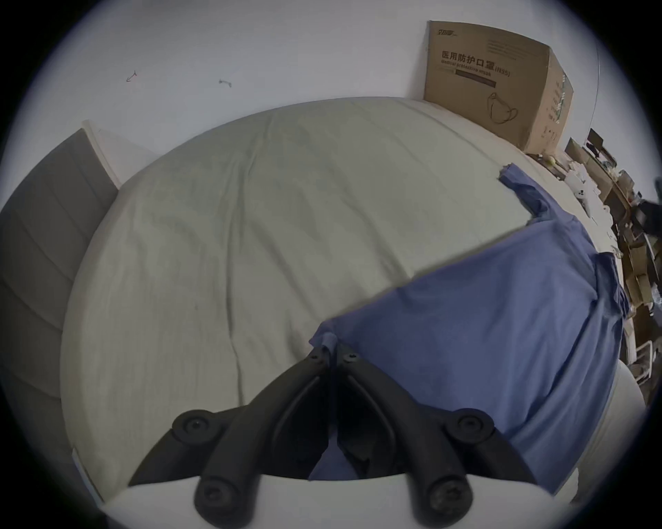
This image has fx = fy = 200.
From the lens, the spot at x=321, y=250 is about 6.7 inches away.
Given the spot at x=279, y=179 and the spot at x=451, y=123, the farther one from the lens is the spot at x=451, y=123.
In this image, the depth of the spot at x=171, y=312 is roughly 5.6 inches.
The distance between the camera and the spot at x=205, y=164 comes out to 12.3 inches.
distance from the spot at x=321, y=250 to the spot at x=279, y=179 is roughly 5.4 inches
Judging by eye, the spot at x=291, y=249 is 6.8 inches from the camera.
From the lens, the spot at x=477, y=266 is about 5.9 inches away.
